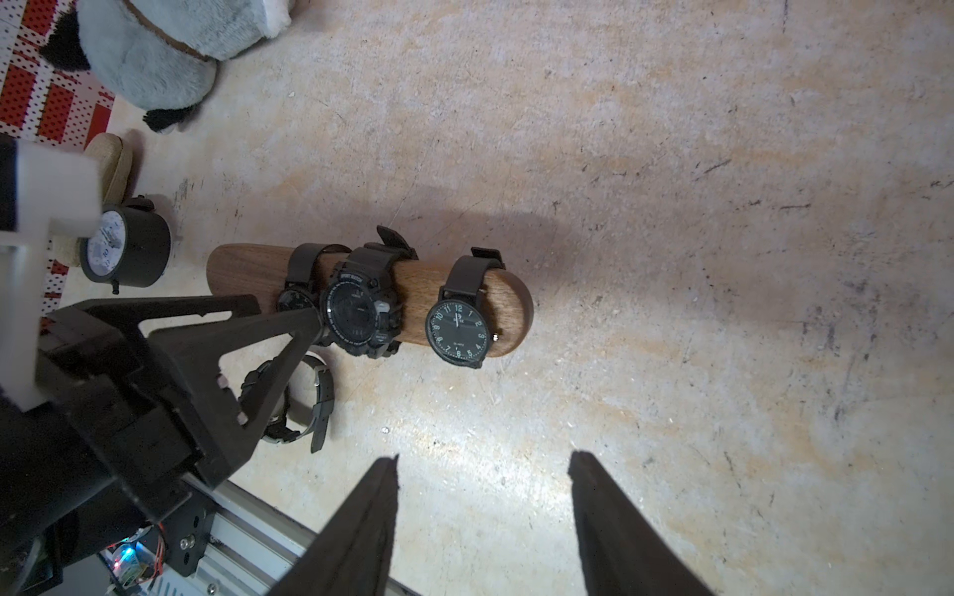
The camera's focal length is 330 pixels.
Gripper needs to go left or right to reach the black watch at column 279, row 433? left
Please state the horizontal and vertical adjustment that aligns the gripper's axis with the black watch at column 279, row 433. 0.179 meters left, 0.147 meters down
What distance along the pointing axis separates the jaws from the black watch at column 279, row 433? about 0.148 meters
